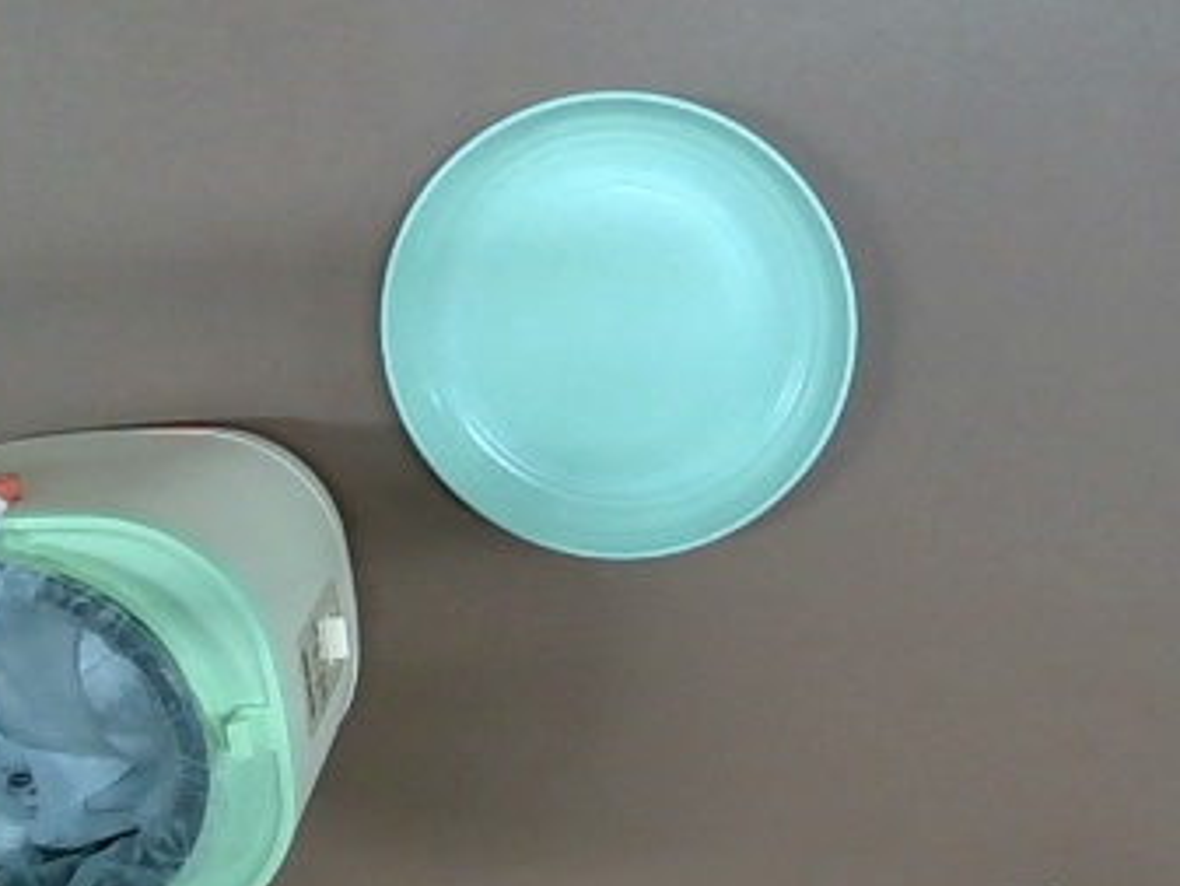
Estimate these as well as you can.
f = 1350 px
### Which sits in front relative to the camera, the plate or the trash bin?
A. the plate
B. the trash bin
B

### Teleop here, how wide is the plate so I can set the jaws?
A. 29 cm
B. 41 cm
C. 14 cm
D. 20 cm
D

